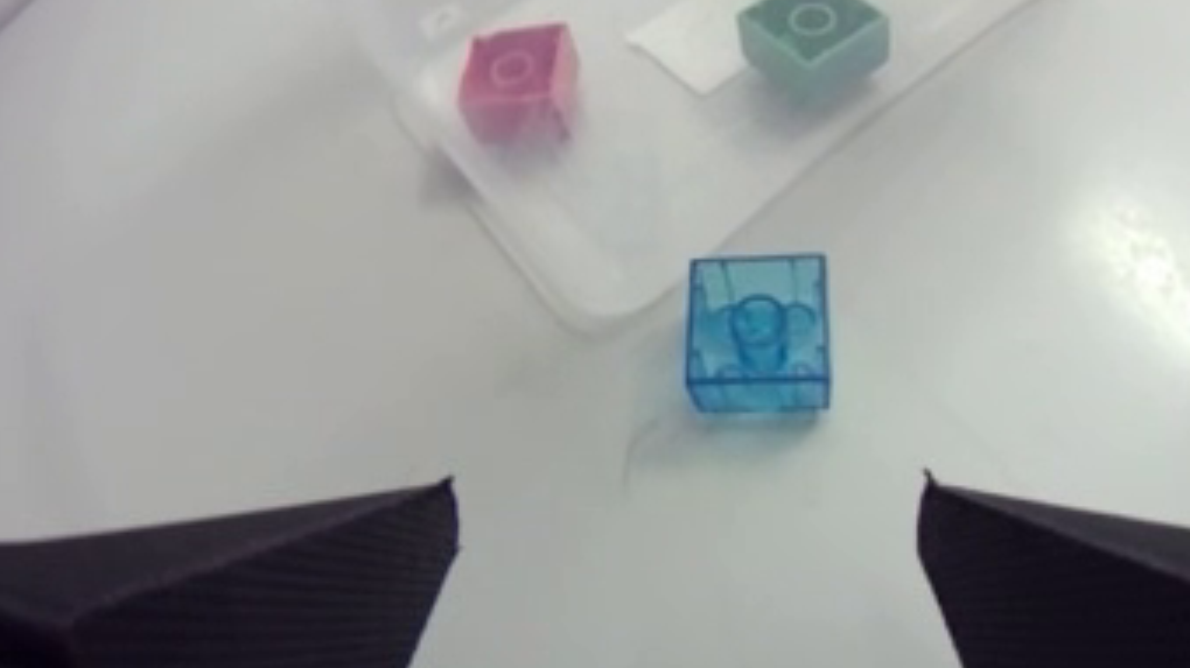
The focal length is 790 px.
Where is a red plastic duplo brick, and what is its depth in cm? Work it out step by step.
Position in the image: (519, 78)
Edge pixels: (460, 83), (575, 83)
Size in the image = 575 - 460 = 115 px
Real size ≈ 3.4 cm
Depth = focal length * real size / size in the image = 790 * 3.4 / 115 = 23.4 cm
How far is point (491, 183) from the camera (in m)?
0.235
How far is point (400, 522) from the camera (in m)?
0.091
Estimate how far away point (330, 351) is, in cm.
21.8
